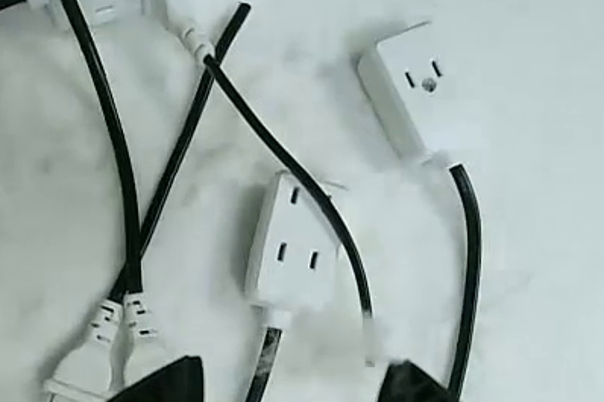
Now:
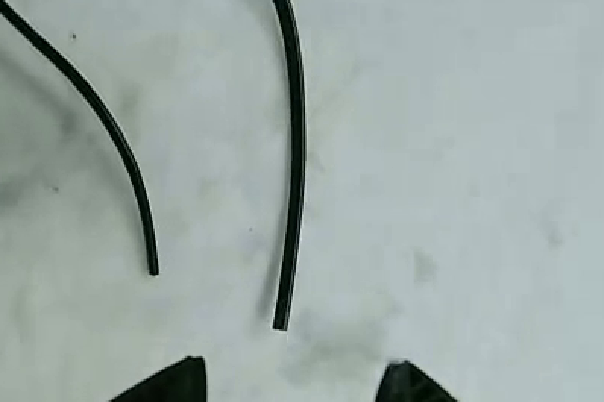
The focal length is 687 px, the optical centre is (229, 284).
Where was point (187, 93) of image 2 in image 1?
[381, 274]
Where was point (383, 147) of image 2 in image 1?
[538, 355]
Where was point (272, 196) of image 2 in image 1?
[437, 375]
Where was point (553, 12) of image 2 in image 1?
out of view
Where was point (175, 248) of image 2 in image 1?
[347, 400]
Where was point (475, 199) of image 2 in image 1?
out of view
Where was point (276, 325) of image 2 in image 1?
out of view
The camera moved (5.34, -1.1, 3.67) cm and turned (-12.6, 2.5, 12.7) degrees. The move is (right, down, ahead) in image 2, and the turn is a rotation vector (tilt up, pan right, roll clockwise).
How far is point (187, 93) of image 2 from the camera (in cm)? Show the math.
Same point in image 1: (381, 274)
Lens distortion: small
Corrected for the turn = (381, 274) rotated by (12.6, -2.5, -12.7) degrees = (331, 91)
Parallax in x = 331 - 187 = 144 px
Pixels from centre = 331 - 229 = 102 px
Depth = (focal length · move right - pixels from centre · move ahead) / parallax = (687 · 5.34 - 102 · 3.67) / 144 = (3668.58 - 374.34) / 144 = 3294.24 / 144 = 22.9 cm
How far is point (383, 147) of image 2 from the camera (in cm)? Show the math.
Same point in image 1: (538, 355)
Lens distortion: small
Corrected for the turn = (538, 355) rotated by (12.6, -2.5, -12.7) degrees = (498, 138)
Parallax in x = 498 - 383 = 115 px
Pixels from centre = 498 - 229 = 269 px
Depth = (focal length · move right - pixels from centre · move ahead) / parallax = (687 · 5.34 - 269 · 3.67) / 115 = (3668.58 - 987.23) / 115 = 2681.35 / 115 = 23.3 cm
